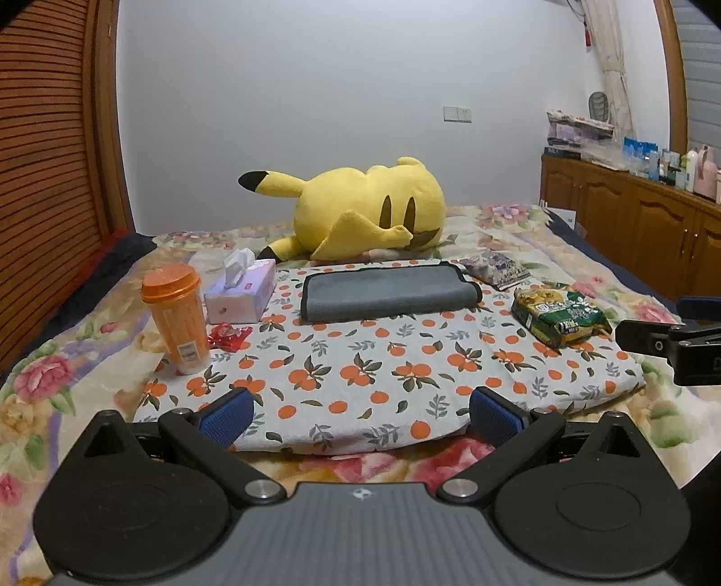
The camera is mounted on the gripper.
Prompt: distance from camera to the spot at pixel (157, 104)?
Response: 137.9 cm

Prompt: Which one is closer to the lens, the spot at pixel (572, 316) or the spot at pixel (474, 218), in this image?
Response: the spot at pixel (572, 316)

Prompt: Guess how far the spot at pixel (559, 437) is from the lens.
Response: 8.2 cm

Prompt: I need the actual distance from the spot at pixel (207, 71) to the spot at pixel (508, 296), not the on-screen one.
Response: 189.0 cm

Prompt: What distance separates the spot at pixel (207, 71) from the camera?
Response: 134.8 cm

Prompt: Estimate depth: the spot at pixel (508, 296).
Response: 59.3 cm

